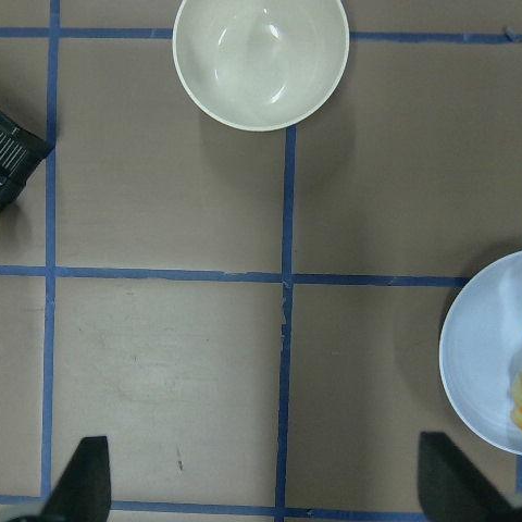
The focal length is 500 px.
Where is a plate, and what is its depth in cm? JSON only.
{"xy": [485, 343], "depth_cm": 50.1}
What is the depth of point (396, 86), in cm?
49.5
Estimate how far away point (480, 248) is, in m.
0.50
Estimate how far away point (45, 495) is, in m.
0.52
